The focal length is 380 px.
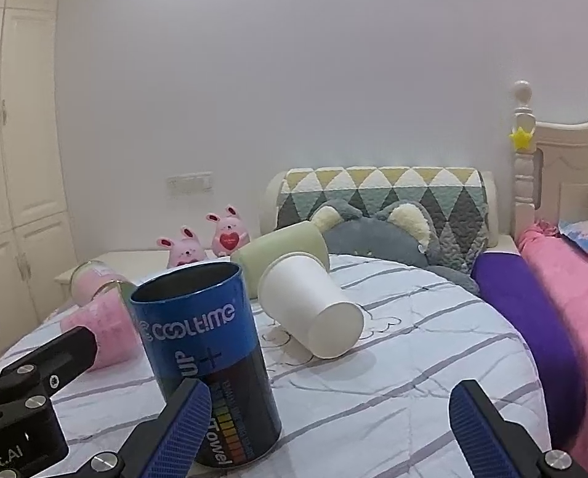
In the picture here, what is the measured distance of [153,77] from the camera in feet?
5.078

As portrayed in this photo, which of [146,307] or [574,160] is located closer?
[146,307]

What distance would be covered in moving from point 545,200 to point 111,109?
1929mm

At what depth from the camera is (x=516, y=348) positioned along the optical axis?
0.281 m

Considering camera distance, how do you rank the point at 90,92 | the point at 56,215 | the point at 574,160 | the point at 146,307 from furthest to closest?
1. the point at 56,215
2. the point at 90,92
3. the point at 574,160
4. the point at 146,307

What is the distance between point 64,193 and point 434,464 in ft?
7.693

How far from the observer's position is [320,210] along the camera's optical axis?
1.136 m

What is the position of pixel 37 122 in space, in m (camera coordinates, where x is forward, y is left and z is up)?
(1.735, 1.461, 0.706)

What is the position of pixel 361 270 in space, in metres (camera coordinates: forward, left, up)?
(0.498, -0.089, -0.042)

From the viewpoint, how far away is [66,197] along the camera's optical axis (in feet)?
6.476

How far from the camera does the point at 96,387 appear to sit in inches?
11.09

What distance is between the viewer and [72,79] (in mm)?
1740

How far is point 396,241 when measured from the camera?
0.991 m

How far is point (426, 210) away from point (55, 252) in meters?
1.974

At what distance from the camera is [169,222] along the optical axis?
5.620 feet

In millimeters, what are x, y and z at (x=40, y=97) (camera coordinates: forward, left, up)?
(1729, 1463, 856)

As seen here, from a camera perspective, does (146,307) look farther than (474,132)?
No

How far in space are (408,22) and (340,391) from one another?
127.2cm

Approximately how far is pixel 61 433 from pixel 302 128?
137.0 cm

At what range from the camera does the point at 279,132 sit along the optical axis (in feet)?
4.619

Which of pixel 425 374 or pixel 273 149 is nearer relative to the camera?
pixel 425 374

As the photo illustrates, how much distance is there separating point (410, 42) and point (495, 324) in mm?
1135

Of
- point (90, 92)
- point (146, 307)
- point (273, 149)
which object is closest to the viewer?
point (146, 307)
